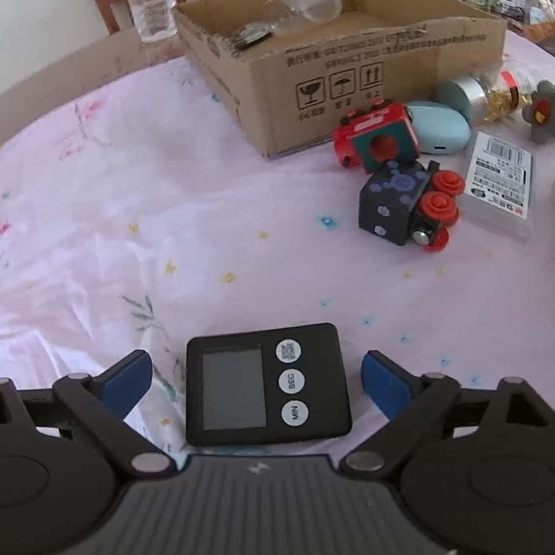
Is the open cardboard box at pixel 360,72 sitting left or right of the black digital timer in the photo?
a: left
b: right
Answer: b
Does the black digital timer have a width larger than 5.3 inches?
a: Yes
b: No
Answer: b
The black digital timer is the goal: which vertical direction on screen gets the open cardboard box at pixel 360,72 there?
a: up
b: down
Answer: b
